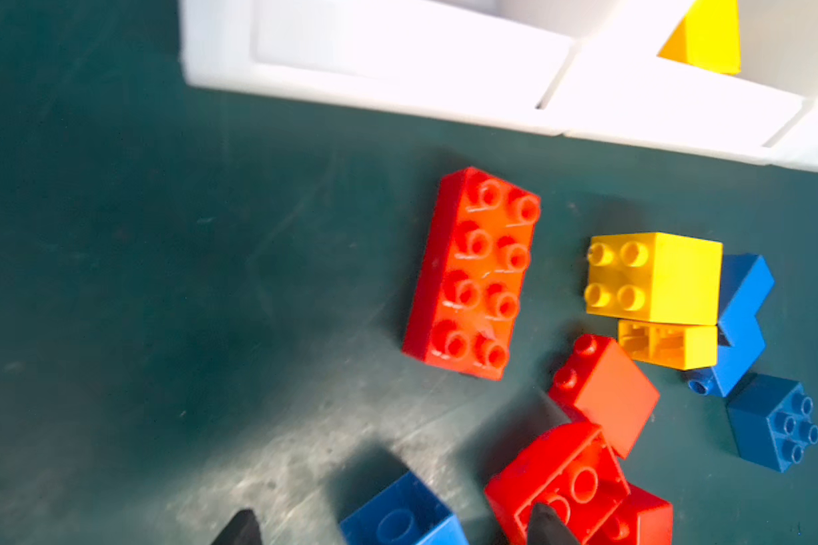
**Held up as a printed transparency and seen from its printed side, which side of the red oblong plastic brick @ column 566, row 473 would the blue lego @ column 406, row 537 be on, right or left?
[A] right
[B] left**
[B]

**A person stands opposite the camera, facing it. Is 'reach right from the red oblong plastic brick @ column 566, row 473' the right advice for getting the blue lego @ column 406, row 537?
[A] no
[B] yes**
[B]

